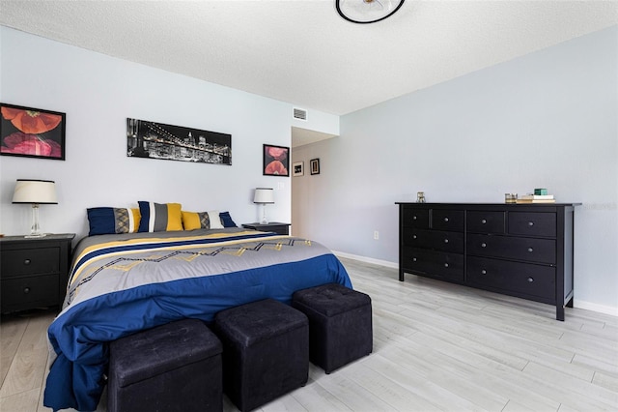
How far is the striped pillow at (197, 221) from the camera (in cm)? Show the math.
Edges: (181, 220), (209, 220)
Real size: about 32.1 cm
Size in pixels = 209 - 181 = 28 px
Focal length: about 290 px
Depth = focal length * real size / size in pixels = 290 * 32.1 / 28 = 332.5 cm
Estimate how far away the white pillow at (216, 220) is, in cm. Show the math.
Edges: (213, 210), (216, 229)
Real size: about 22.6 cm
Size in pixels = sqrt((216 - 213)^2 + (229 - 210)^2) = 19 px
Depth = focal length * real size / size in pixels = 290 * 22.6 / 19 = 344.9 cm
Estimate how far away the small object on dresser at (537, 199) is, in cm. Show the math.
Edges: (516, 198), (554, 198)
Real size: about 34.8 cm
Size in pixels = 554 - 516 = 38 px
Depth = focal length * real size / size in pixels = 290 * 34.8 / 38 = 265.6 cm
